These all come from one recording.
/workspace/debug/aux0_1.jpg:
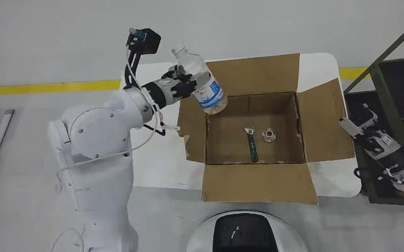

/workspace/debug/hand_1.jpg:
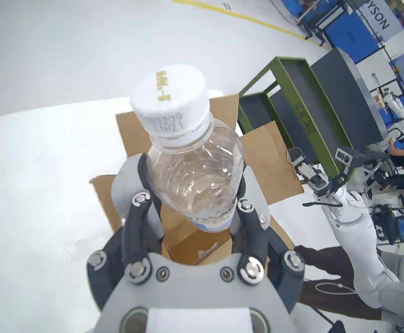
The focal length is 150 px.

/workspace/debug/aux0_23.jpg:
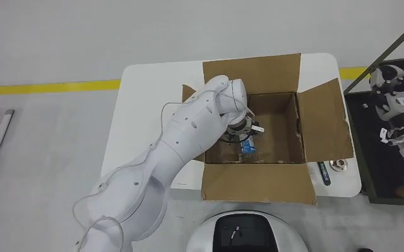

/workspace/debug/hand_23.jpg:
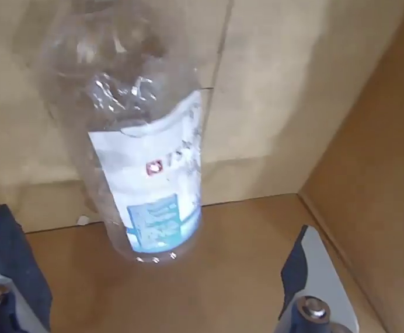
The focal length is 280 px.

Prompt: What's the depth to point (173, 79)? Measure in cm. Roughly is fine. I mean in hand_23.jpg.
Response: The depth is 11cm.

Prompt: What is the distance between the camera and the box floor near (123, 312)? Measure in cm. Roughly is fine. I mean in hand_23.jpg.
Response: It's 17cm away.

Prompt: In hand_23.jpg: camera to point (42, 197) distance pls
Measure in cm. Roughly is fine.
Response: Looks like 19cm.

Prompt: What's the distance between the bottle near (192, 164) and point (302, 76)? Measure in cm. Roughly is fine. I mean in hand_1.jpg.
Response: Somewhere around 116cm.

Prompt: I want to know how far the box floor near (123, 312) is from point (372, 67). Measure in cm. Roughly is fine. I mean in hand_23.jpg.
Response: That's roughly 23cm.

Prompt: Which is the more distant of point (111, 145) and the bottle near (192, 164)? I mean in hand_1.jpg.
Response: My answer is point (111, 145).

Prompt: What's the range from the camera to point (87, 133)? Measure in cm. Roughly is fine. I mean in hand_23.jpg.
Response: Roughly 11cm.

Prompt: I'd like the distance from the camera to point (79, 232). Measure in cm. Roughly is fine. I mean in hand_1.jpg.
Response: Approximately 37cm.

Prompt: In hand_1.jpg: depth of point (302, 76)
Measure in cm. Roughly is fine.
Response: Roughly 88cm.

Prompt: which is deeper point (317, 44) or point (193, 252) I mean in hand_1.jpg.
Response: Point (317, 44) sits farther back.

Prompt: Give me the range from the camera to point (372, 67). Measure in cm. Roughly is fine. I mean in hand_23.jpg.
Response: Estimated at 21cm.

